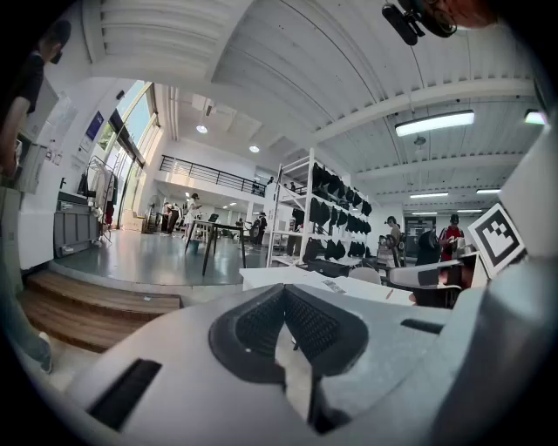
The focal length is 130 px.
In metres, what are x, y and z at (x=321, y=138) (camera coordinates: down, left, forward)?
(-1.417, -0.684, 2.036)

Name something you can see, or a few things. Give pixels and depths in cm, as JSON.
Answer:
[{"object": "white rack", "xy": [309, 202], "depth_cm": 131.3}]

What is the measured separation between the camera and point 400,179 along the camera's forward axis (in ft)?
9.62

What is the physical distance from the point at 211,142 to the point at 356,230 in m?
6.38

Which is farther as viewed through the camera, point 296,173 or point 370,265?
point 370,265

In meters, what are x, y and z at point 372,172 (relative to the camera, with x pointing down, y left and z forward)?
(-1.235, -2.373, 2.945)

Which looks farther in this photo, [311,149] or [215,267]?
[215,267]

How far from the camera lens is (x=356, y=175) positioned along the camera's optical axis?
3.29 meters

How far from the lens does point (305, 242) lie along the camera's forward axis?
1260mm

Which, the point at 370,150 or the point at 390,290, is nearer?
the point at 390,290

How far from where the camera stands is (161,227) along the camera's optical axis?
404.6 cm

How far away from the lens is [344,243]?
178.6cm

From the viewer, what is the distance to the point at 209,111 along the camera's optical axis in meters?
3.35

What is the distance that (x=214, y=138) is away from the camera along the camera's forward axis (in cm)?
494.0

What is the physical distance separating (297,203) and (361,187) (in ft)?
10.65

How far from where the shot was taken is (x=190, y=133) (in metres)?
4.48

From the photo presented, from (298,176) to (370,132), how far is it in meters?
1.59

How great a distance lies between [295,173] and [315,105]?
3.645 ft
